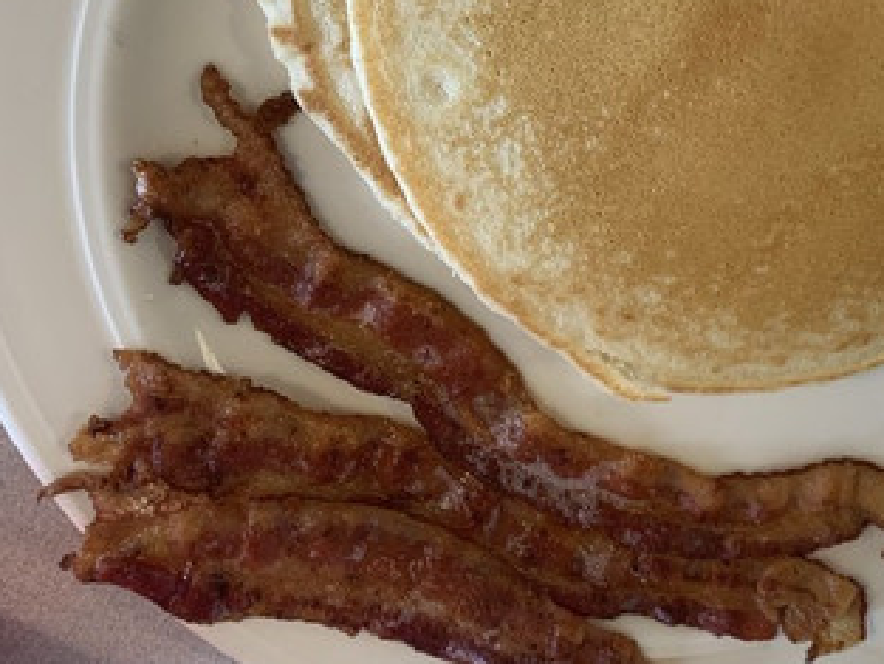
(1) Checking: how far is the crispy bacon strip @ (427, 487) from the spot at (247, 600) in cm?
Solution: 4.3 centimeters.
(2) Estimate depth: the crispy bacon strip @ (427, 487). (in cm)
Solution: 38.9 centimeters.
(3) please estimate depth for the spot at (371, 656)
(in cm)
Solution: 38.8 centimeters.
